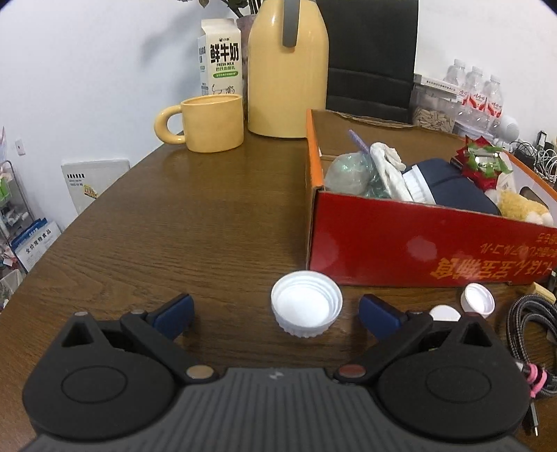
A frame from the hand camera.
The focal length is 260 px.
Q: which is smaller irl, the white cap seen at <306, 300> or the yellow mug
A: The white cap
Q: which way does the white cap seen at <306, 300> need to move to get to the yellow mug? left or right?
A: Left
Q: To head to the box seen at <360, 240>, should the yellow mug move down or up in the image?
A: Down
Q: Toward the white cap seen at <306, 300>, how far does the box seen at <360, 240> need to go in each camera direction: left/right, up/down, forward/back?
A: 3.1 centimeters to the left, then 3.4 centimeters down, then 0.2 centimeters forward
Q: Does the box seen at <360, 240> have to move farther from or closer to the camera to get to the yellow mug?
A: Farther
